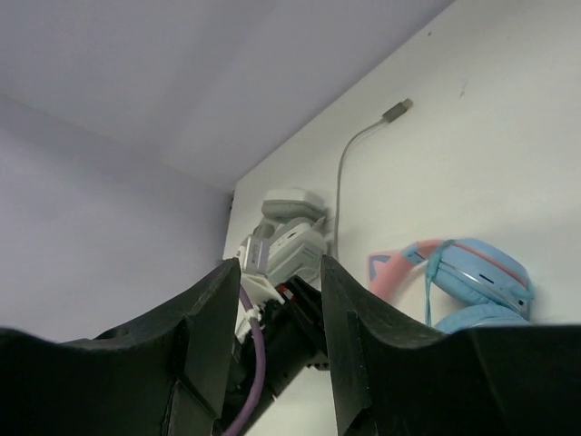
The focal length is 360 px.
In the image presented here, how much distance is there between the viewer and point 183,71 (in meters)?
0.71

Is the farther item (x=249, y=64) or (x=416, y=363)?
(x=249, y=64)

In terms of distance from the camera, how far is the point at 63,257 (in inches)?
29.47

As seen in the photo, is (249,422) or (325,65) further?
(325,65)

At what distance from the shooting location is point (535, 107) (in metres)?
0.38

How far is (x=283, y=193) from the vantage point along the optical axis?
1.908ft

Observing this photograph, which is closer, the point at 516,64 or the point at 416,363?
the point at 416,363

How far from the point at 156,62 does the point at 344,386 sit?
760mm

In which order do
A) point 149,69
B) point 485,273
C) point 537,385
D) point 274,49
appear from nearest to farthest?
point 537,385, point 485,273, point 274,49, point 149,69

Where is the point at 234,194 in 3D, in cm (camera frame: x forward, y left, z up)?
(99.1, 15.9, 7.1)

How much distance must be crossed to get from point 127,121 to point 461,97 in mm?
719

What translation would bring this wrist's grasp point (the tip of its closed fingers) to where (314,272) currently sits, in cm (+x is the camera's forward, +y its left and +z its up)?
(39.8, -3.9, -6.0)

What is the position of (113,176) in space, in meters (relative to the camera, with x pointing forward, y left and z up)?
(0.882, 0.441, 0.109)

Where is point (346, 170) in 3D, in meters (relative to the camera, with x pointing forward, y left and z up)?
(0.612, -0.092, 0.086)

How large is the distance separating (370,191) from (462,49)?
0.23 m

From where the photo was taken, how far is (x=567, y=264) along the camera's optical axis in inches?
11.89

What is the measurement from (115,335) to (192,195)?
0.96m

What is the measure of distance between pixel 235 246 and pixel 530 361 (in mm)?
846

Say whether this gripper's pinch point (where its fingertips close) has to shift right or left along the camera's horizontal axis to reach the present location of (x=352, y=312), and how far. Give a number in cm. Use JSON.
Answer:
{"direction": "right", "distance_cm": 2.0}

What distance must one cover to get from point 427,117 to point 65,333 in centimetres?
76.3

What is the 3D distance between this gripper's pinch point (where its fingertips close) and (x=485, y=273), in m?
0.21

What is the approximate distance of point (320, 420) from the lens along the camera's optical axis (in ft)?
1.50

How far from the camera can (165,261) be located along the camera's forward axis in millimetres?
884

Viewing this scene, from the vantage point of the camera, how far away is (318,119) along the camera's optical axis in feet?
2.50

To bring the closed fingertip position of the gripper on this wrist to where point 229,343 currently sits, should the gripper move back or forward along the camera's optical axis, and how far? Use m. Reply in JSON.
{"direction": "back", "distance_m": 0.035}

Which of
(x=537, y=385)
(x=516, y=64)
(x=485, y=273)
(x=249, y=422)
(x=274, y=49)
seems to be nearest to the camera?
(x=537, y=385)

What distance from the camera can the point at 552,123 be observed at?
357mm
